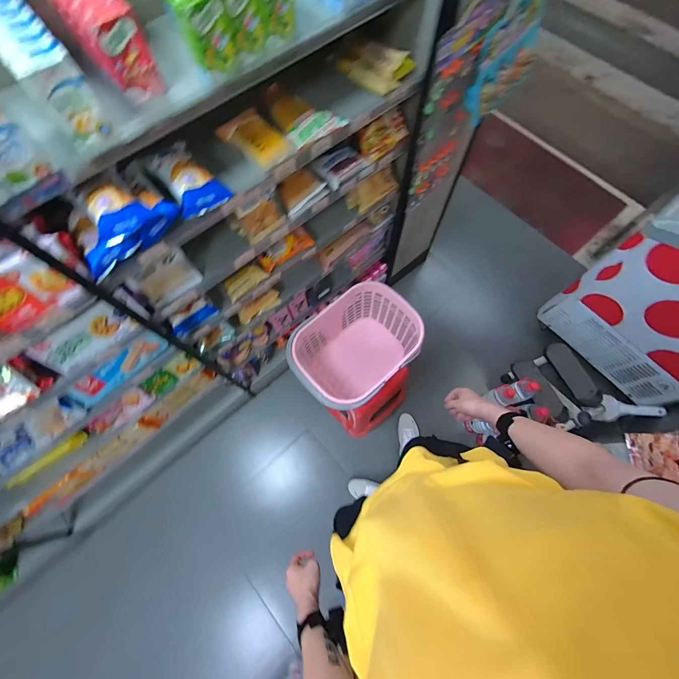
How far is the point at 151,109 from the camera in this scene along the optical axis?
548 millimetres

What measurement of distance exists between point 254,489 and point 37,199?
171.2cm

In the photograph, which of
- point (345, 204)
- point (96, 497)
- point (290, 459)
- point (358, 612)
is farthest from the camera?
point (290, 459)

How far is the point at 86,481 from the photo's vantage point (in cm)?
119.3

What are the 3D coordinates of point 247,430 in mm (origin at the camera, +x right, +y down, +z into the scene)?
(-501, 496, 1748)

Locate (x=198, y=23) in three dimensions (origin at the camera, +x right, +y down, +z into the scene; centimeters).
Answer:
(-20.7, -46.3, 47.1)

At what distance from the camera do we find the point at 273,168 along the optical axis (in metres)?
0.69

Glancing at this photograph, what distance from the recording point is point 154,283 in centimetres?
78.0

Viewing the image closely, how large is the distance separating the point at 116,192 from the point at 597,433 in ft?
7.24

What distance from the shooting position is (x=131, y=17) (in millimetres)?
477

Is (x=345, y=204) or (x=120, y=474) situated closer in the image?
(x=345, y=204)

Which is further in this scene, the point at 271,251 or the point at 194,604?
the point at 194,604

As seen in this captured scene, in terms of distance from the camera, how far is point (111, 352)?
0.78 metres

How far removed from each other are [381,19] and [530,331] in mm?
1642

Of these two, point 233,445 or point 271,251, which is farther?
point 233,445

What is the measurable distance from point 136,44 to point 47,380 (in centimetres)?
69.0

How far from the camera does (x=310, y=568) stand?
71.8 cm

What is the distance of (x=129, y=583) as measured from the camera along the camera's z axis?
1.71m

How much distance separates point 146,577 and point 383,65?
97.67 inches

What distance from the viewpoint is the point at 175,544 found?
1769 millimetres

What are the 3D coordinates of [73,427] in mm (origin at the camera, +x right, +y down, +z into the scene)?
(-732, 244, 883)

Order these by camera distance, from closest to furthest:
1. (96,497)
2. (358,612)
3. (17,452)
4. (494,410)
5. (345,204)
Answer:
(358,612)
(494,410)
(17,452)
(345,204)
(96,497)

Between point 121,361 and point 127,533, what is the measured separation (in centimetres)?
123.0
